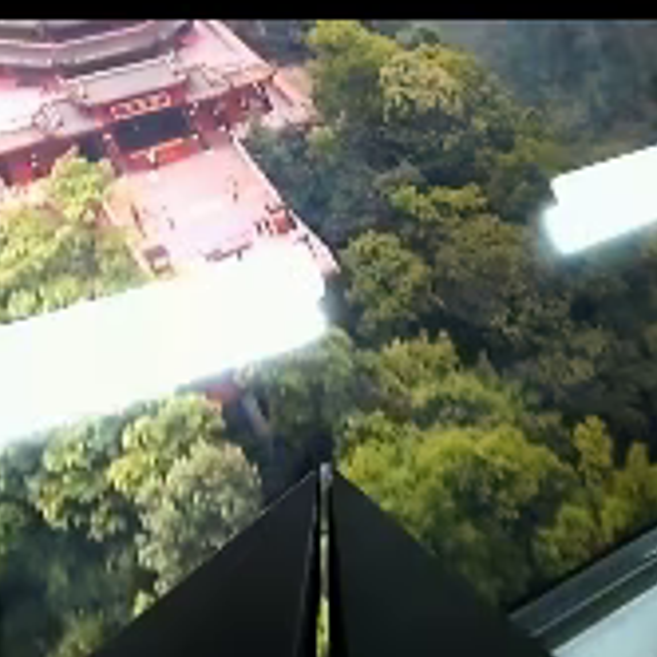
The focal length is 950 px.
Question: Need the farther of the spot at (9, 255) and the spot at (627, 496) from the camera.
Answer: spot at (627, 496)

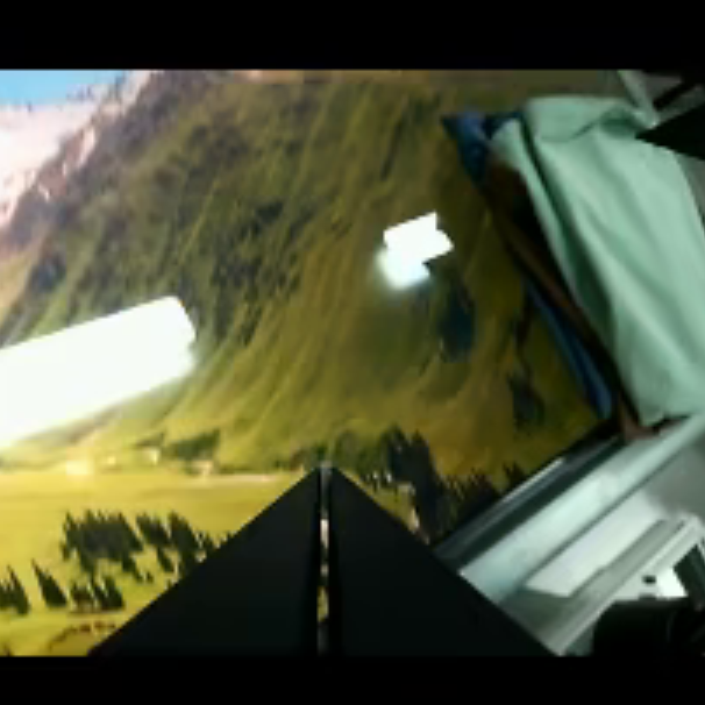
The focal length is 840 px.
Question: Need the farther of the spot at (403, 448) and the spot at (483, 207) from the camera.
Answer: spot at (483, 207)

